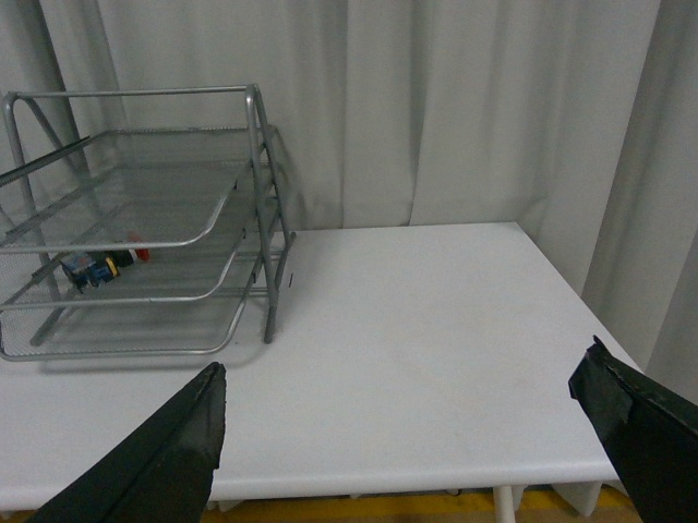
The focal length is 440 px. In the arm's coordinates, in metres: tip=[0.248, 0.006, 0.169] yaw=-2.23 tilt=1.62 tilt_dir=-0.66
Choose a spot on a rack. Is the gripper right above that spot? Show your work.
Rack: pixel (263, 207)
Spot straight below the gripper: below the picture
Error right in the picture ~ -0.116 m
Error up in the picture ~ 0.410 m
Picture right, in the arm's axes = (cos(yaw), sin(yaw)) = (cos(-2.23), sin(-2.23)) = (-0.612, -0.790)
Picture up, in the arm's axes = (-sin(yaw), cos(yaw)) = (0.790, -0.612)
Move = error right * picture right + error up * picture up = -0.116 * (-0.612, -0.790) + 0.410 * (0.790, -0.612) = (0.395, -0.159) m
Target = tip + move = (0.248, 0.006) + (0.395, -0.159) = (0.643, -0.153) m
Distance to move = sqrt(0.395**2 + (-0.159)**2) = 0.426 m
Lined up (within 0.02 m)? 0.426 >= 0.02, so no
